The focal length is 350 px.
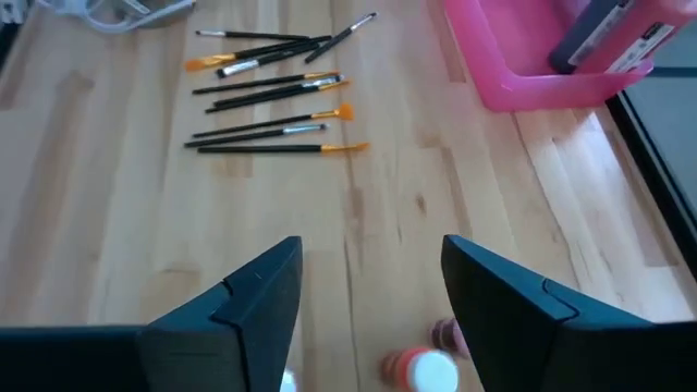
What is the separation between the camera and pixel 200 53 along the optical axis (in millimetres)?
428

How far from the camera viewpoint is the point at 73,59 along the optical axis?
0.41 metres

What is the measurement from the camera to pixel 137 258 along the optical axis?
12.51 inches

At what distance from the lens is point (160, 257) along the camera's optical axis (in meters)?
0.32

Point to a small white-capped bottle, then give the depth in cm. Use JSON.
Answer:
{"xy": [426, 369], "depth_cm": 21.1}

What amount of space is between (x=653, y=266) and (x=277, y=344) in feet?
1.44

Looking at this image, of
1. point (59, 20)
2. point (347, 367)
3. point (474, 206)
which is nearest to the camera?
point (347, 367)

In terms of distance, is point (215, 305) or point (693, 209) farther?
point (693, 209)

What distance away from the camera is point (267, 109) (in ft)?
1.32

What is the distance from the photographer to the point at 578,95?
0.42 metres

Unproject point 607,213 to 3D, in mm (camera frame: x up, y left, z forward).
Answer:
(-24, -287, 386)

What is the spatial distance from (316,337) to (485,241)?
191mm

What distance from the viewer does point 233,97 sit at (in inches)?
15.95

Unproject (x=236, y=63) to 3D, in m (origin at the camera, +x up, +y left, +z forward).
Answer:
(0.155, 0.132, 0.425)

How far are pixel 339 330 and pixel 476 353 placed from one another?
23.9cm

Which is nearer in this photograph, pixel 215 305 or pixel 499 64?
pixel 215 305

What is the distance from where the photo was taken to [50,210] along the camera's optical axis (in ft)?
1.08

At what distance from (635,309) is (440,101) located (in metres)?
0.29
